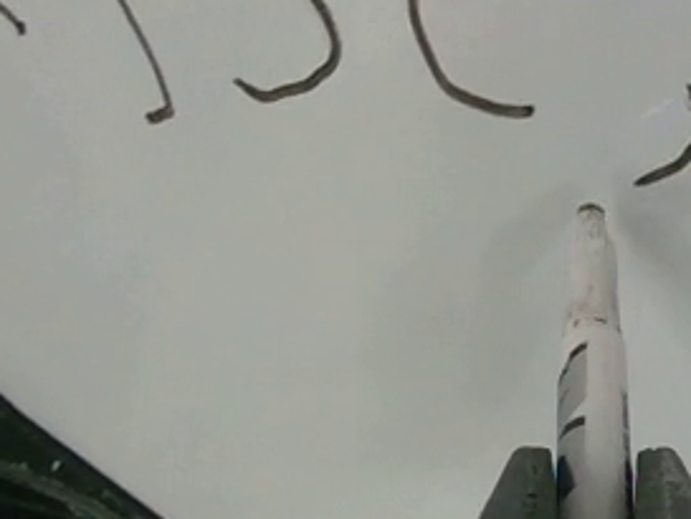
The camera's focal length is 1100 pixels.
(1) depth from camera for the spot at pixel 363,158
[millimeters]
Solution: Roughly 205 mm.
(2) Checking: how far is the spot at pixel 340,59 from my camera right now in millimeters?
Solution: 195 mm.
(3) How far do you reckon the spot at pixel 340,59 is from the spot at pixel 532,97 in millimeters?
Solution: Straight line: 34 mm.
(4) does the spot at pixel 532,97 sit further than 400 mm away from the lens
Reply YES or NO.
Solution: NO
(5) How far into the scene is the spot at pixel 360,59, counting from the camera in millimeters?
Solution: The camera is 193 mm from the spot at pixel 360,59.
